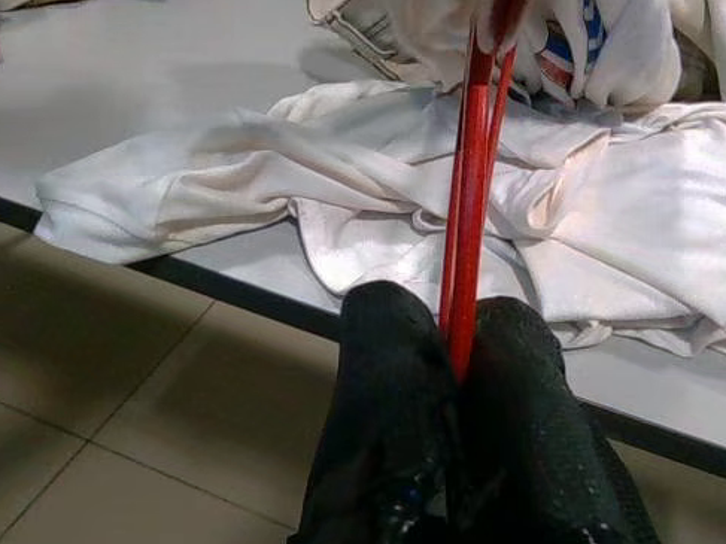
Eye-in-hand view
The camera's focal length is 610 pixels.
Q: i need the depth for the surface at (342, 185)
(a) 0.28 metres (b) 0.13 metres
A: (a) 0.28 metres
Q: the surface at (693, 55) further from lens than the surface at (263, 185)
(a) No (b) Yes
A: (b) Yes
Q: how far the surface at (562, 116) from the surface at (263, 185)
(a) 0.15 metres (b) 0.28 metres
A: (a) 0.15 metres
Q: For this image, determine the depth of the surface at (580, 88).
(a) 0.18 metres (b) 0.27 metres (c) 0.43 metres (d) 0.67 metres
A: (b) 0.27 metres
Q: distance from camera to the surface at (85, 200)?
(a) 0.17 metres (b) 0.27 metres (c) 0.11 metres
A: (b) 0.27 metres
